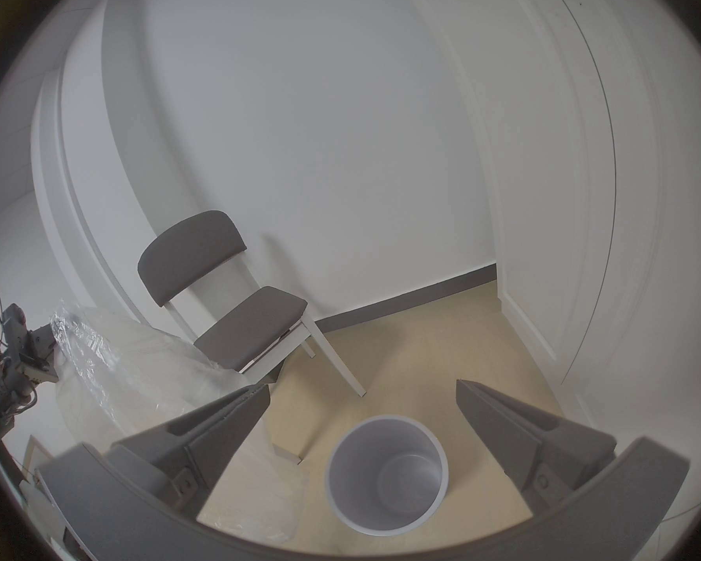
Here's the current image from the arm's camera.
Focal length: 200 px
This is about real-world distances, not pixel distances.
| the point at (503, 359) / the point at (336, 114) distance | 100.1 centimeters |
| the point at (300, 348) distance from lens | 105.8 centimeters |
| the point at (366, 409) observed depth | 62.0 centimeters |
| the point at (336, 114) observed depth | 58.5 centimeters |
